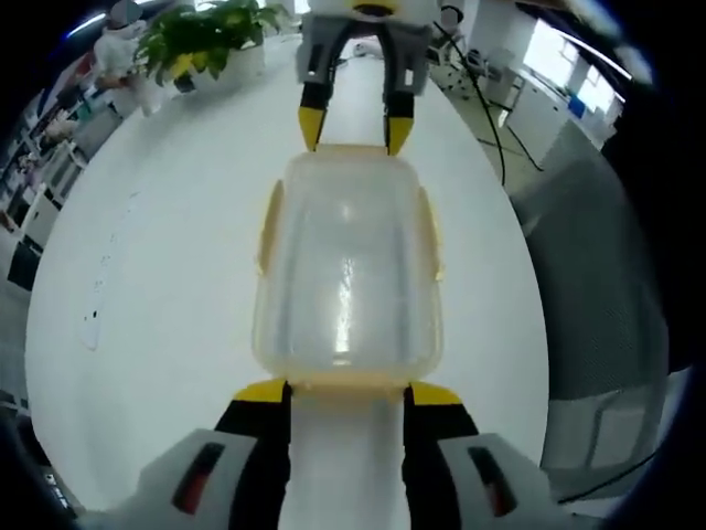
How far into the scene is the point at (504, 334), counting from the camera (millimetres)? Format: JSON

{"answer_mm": 193}

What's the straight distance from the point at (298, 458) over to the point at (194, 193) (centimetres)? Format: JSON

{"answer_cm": 32.8}

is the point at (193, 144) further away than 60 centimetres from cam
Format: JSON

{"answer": false}

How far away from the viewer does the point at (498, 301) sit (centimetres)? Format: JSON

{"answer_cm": 20.7}

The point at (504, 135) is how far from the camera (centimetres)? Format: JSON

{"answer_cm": 201.6}

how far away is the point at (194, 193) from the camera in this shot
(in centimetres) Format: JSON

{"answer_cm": 25.1}

